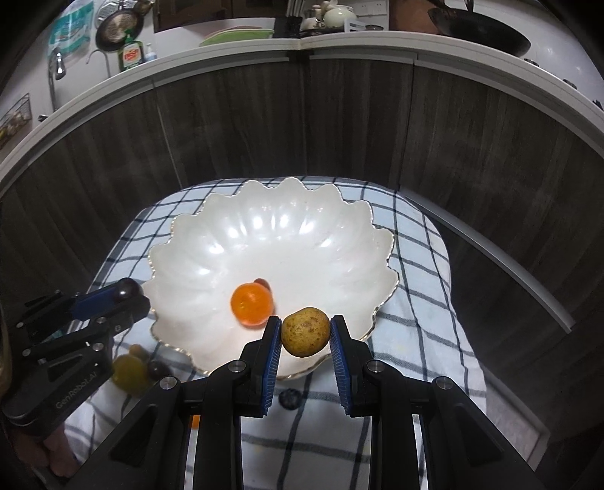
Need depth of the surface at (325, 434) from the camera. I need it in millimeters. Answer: 165 mm.
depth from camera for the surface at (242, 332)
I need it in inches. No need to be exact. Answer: 9 in.
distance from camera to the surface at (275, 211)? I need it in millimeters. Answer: 339 mm.
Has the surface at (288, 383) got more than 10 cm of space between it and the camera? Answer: Yes.
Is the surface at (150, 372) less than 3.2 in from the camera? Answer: No.
